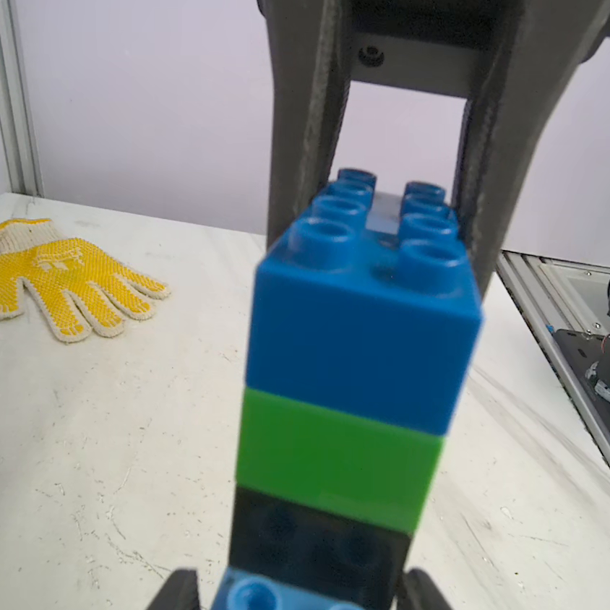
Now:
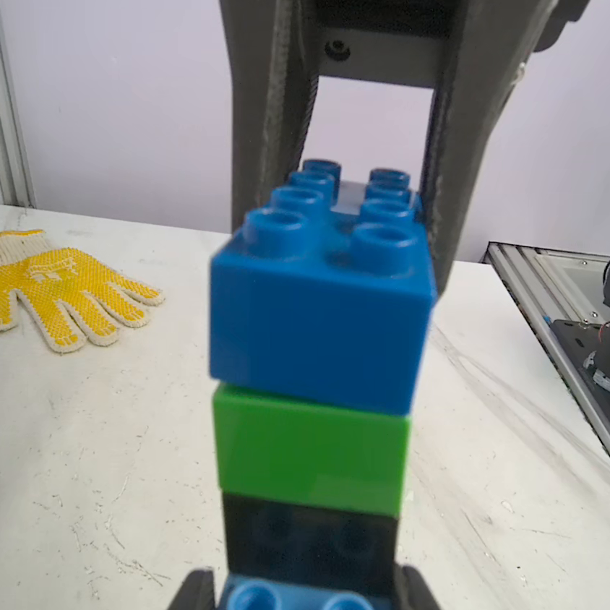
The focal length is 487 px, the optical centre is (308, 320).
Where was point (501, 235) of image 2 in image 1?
[507, 243]
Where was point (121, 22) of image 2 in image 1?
[135, 15]
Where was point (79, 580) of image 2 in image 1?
[80, 569]
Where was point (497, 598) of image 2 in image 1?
[494, 602]
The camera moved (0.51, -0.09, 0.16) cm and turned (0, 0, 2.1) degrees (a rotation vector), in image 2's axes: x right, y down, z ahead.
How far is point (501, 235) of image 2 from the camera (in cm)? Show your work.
In image 1: (507, 243)
Lens distortion: small
Without the rotation = (507, 243) rotated by (0, 0, -2.1) degrees = (504, 236)
Disparity in x = 504 - 501 = 3 px, too small to triangulate
Depth by eye: about 78.9 cm
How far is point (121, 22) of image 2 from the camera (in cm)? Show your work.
In image 1: (135, 15)
Lens distortion: small, but non-square pixels can throw off triangulation
Depth by eye: about 63.9 cm
